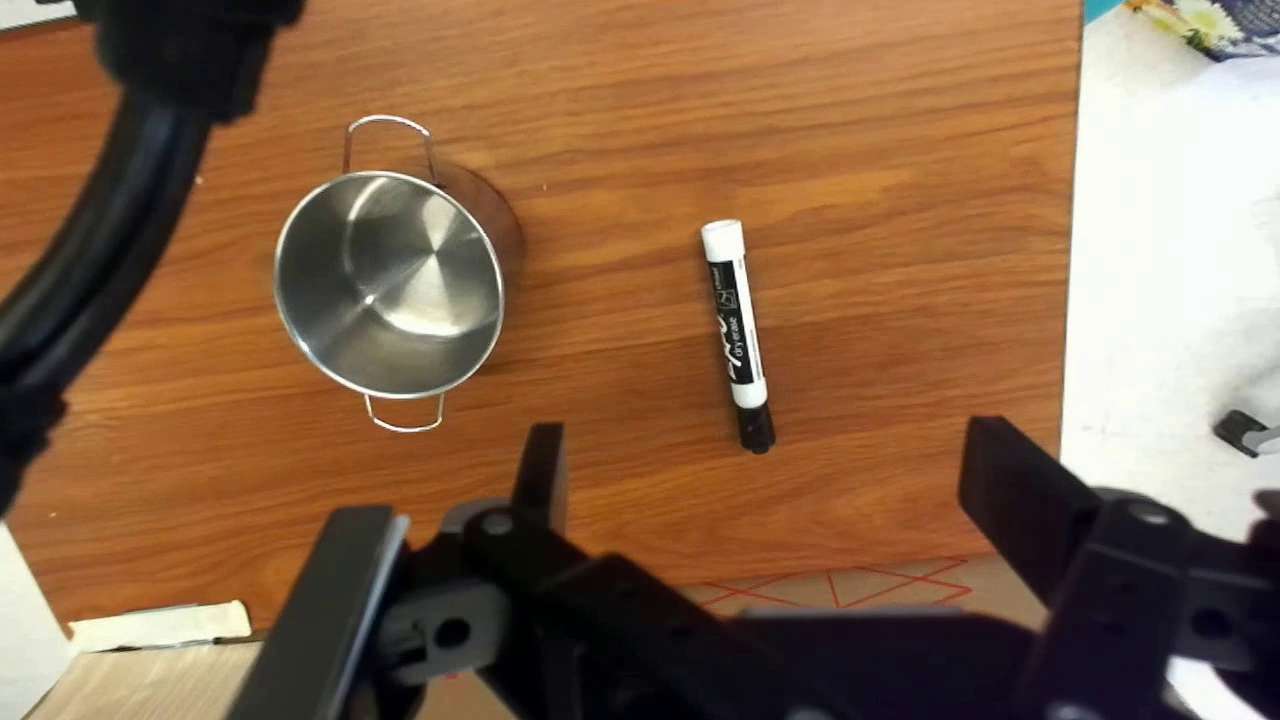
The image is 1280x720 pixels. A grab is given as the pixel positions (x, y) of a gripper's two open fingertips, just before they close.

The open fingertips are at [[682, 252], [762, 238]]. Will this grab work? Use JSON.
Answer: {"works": false, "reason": "off_balance"}

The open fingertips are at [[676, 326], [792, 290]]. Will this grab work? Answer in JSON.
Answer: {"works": true}

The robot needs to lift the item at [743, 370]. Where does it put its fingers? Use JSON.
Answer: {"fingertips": [[701, 346], [778, 332]]}

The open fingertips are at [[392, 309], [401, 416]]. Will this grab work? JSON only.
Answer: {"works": true}

